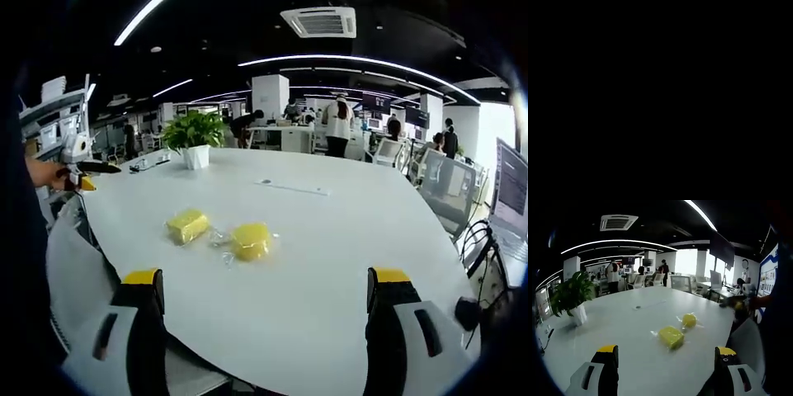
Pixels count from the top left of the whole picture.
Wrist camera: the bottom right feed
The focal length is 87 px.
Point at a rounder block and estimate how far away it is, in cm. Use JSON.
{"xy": [689, 320], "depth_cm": 43.8}
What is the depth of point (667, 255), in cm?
554.8
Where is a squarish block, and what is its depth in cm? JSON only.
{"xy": [671, 336], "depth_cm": 32.3}
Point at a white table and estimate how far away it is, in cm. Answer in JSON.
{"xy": [613, 322], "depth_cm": 42.0}
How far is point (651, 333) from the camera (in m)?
0.382
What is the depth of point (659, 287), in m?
1.277
